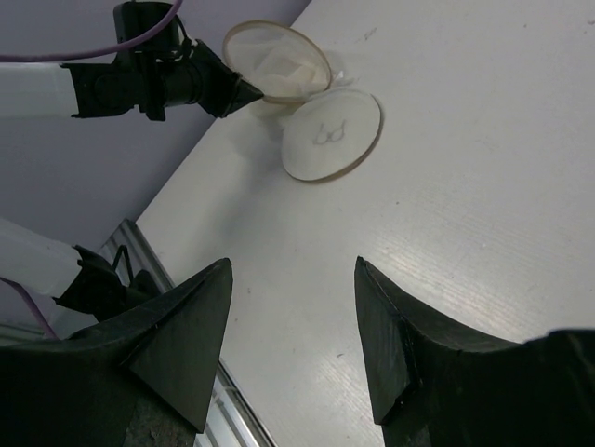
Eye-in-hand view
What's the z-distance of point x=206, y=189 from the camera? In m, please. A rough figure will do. About 0.67 metres.
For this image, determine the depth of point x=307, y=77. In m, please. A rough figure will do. About 0.59 metres.
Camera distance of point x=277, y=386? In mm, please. About 398 millimetres.
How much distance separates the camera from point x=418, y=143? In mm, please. About 443 millimetres.
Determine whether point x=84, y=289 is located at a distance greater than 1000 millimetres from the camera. No.
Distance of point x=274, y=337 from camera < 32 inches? Yes.
